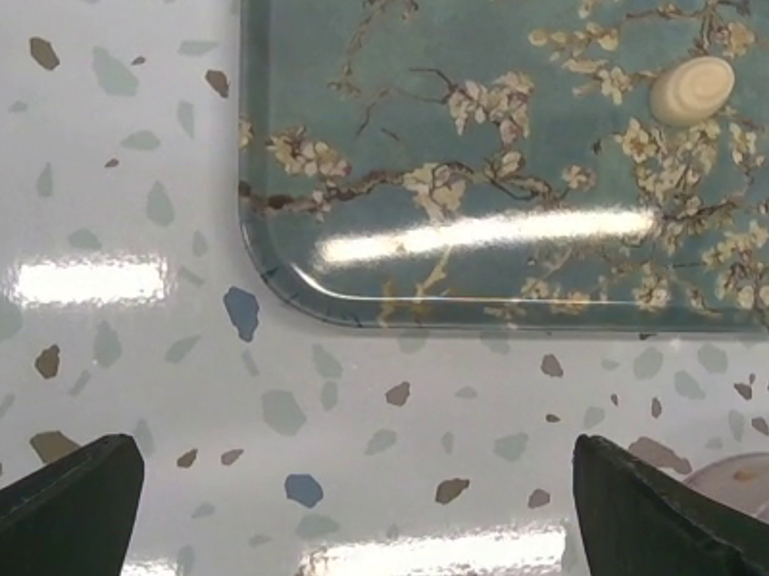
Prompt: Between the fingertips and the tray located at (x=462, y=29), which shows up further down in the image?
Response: the fingertips

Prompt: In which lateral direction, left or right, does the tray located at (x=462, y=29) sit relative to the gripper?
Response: right

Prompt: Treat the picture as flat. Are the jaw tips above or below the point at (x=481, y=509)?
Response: above

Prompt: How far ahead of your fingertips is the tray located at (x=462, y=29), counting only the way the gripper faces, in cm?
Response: 21.7

